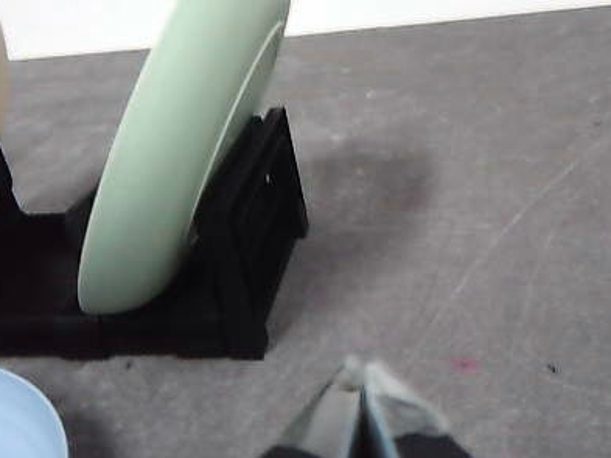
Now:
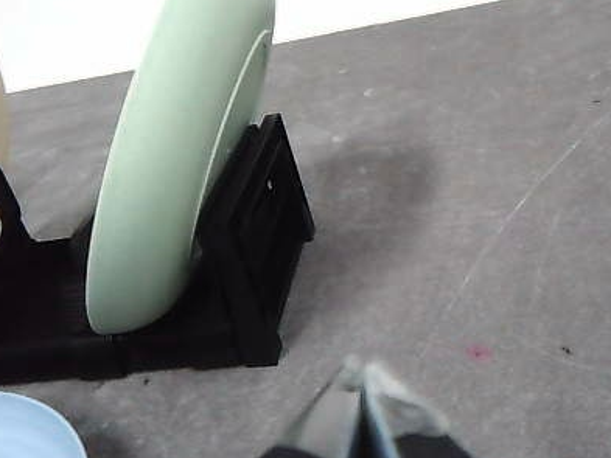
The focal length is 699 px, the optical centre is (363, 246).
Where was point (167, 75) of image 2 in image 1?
[182, 59]
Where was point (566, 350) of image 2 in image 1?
[552, 368]
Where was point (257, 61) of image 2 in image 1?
[269, 53]
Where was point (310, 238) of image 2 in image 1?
[303, 235]
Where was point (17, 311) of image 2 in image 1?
[0, 282]
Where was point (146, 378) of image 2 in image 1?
[129, 361]
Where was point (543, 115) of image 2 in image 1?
[543, 133]
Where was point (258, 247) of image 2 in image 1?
[253, 240]
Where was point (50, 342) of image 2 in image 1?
[33, 317]
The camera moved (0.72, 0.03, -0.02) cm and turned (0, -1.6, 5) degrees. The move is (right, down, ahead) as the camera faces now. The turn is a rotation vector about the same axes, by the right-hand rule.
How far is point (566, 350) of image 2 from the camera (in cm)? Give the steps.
In image 1: (552, 368)
Lens distortion: small
With the camera's turn undone = (552, 368) rotated by (0, 1.6, -5) degrees = (583, 351)
Disparity in x = 583 - 566 = 17 px
Pixels from centre = 583 - 363 = 220 px
Depth = (focal length * move right - pixels from centre * move ahead) / disparity = (699 * 0.72 - 220 * (-0.02)) / 17 = (503.28 - (-4.4)) / 17 = 507.68 / 17 = 29.9 cm
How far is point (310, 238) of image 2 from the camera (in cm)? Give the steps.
In image 1: (303, 235)
Lens distortion: small
With the camera's turn undone = (303, 235) rotated by (0, 1.6, -5) degrees = (322, 239)
Disparity in x = 322 - 310 = 12 px
Pixels from centre = 322 - 363 = -41 px
Depth = (focal length * move right - pixels from centre * move ahead) / disparity = (699 * 0.72 - (-41) * (-0.02)) / 12 = (503.28 - 0.82) / 12 = 502.46 / 12 = 41.9 cm
